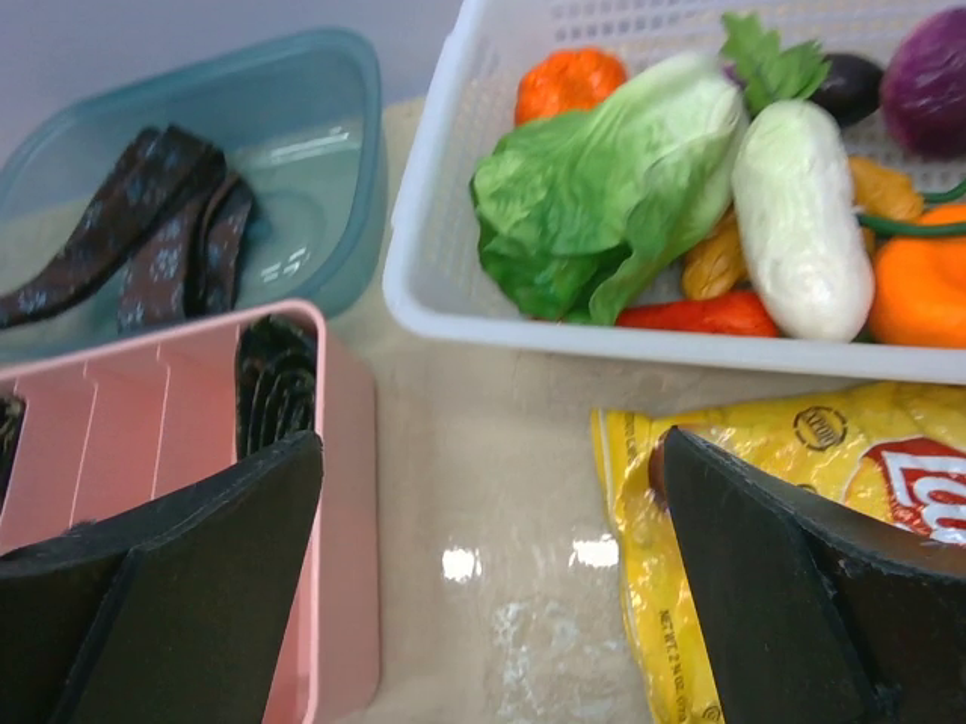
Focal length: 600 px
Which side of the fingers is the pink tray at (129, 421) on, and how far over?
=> left 24.9 cm
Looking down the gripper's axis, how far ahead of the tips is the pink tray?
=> 14.8 cm
